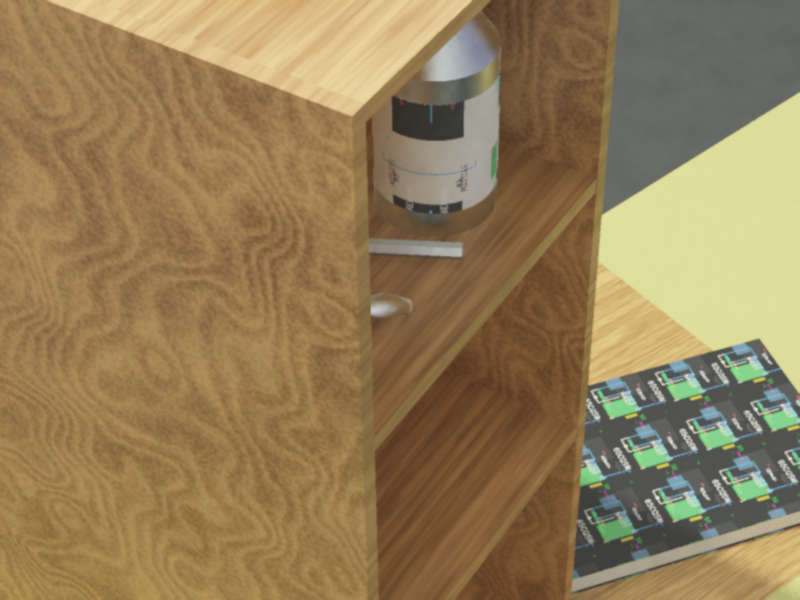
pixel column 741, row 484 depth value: 1331mm
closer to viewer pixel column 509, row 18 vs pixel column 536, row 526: Pixel column 509, row 18
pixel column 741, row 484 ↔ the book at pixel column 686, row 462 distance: 41mm
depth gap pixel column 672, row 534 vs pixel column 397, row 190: 346mm
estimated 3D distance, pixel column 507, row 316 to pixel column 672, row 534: 276mm
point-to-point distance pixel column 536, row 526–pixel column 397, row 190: 330mm
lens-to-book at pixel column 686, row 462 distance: 1347mm
